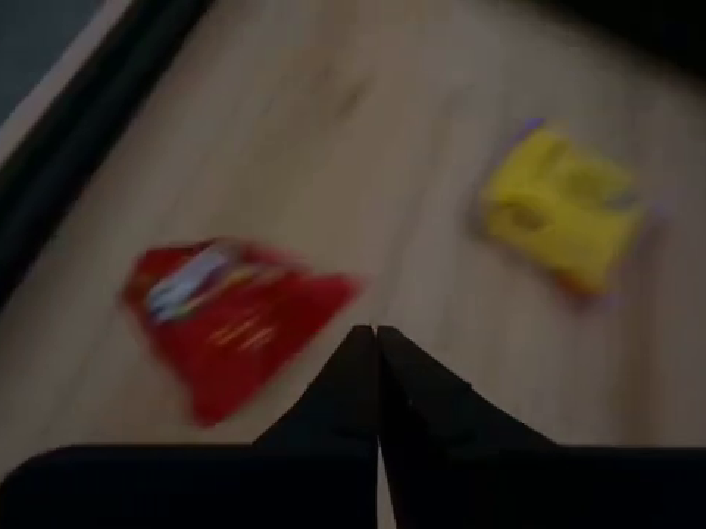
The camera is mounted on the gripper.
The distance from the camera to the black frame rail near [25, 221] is 17.0 cm.
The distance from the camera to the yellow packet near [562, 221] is 22.4 cm.
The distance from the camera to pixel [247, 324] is 16.9 cm.
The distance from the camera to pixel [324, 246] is 20.0 cm.
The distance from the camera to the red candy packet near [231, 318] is 16.8 cm.
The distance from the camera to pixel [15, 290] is 16.4 cm.
